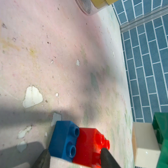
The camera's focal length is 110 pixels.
Judging by eye, the red brick seen at (88, 147) is 9.7 cm from the camera.
For the small blue brick seen at (64, 140), the width is 2.4 cm.
